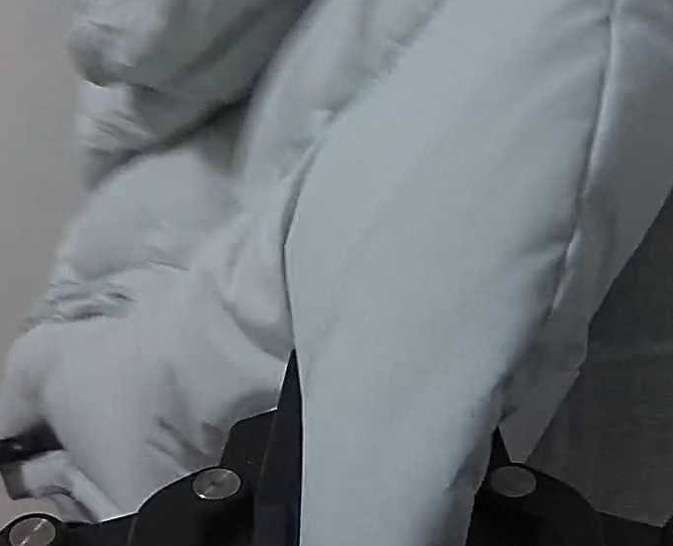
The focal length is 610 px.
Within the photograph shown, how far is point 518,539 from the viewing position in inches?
3.05

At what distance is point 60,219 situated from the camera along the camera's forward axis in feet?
4.718

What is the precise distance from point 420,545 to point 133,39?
34.3 cm

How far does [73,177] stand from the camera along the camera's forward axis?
147.2 cm

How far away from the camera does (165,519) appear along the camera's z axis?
0.076m

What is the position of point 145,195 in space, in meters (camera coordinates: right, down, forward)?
(-0.134, -0.052, 0.413)

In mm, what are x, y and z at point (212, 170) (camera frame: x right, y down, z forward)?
(-80, -65, 383)

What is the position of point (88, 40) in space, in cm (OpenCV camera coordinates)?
(-16.9, -15.2, 36.5)

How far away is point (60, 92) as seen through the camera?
1.476 meters

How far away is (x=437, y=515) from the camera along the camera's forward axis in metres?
0.074

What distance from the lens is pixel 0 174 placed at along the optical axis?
1.354m

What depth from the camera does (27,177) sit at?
139.4 cm

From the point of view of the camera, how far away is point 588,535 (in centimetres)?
7.0
